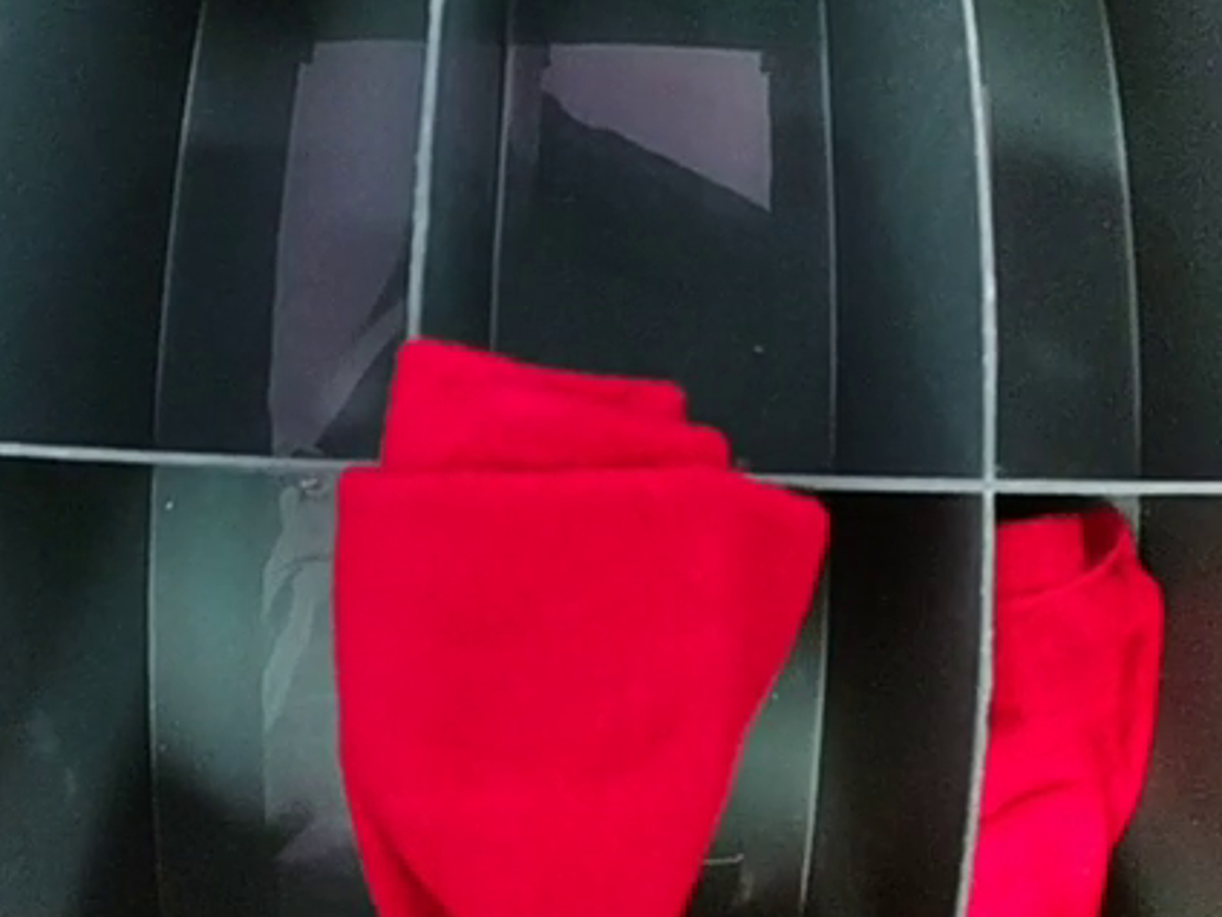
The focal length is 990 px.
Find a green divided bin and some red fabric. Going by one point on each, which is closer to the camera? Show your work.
Green divided bin: at (110, 108), depth ≈ 13.8 cm
Red fabric: at (572, 601), depth ≈ 7.6 cm
Depths: 7.6 < 13.8
Closer: red fabric
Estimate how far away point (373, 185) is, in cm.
16.5
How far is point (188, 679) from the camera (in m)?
0.159
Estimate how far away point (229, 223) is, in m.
0.165
